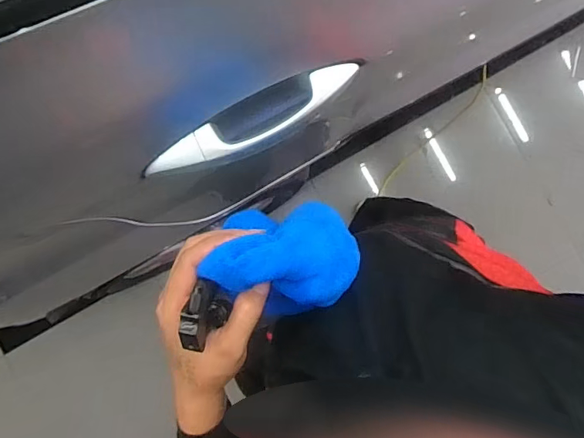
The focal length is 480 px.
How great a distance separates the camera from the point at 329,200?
57.93 inches

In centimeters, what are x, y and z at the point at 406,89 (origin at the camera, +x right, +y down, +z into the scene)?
(22.1, -25.0, 91.8)

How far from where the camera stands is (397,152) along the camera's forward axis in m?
1.43

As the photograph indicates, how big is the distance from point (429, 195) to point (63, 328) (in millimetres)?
1369

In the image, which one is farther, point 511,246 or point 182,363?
point 511,246

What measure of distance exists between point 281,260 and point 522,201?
1.24 m

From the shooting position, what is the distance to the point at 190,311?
1.154 feet

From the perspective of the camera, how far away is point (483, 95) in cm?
131.9

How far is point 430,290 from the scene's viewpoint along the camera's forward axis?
0.38m

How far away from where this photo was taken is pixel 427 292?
37.4 centimetres

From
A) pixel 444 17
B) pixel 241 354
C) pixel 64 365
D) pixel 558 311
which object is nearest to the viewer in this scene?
pixel 558 311

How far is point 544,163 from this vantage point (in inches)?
53.40

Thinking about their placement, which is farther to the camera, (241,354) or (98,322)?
(98,322)

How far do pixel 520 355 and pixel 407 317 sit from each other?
97 millimetres

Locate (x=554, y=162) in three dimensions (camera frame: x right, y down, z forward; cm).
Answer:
(74.1, -16.0, 135.0)

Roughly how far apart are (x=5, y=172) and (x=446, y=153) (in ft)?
3.89

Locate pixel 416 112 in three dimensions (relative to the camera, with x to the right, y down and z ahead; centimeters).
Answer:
(34.6, -29.5, 133.1)

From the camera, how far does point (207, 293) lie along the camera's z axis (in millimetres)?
363

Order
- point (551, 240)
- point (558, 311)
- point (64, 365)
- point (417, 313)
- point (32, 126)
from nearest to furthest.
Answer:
point (558, 311) → point (417, 313) → point (32, 126) → point (551, 240) → point (64, 365)

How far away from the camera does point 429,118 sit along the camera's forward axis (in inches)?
53.97

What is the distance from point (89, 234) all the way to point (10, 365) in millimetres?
1089

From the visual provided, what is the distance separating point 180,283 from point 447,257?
0.26 m

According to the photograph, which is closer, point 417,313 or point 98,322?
point 417,313
